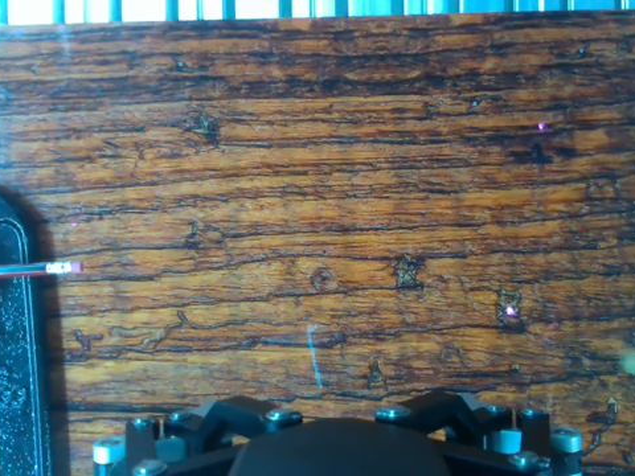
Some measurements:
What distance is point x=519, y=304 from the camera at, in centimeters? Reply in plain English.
In camera coordinates, point x=519, y=304 has a depth of 41.7cm.
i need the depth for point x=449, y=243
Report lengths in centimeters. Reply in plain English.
Point x=449, y=243 appears at a camera distance of 41.8cm.
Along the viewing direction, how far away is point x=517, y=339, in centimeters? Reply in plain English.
In camera coordinates, point x=517, y=339 has a depth of 41.7cm.
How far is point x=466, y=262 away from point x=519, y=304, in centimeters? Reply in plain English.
The segment joining point x=466, y=262 and point x=519, y=304 has a length of 4.8cm.
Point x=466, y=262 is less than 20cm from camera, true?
no
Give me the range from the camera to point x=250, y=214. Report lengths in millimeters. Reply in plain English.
The range from the camera to point x=250, y=214 is 425mm.
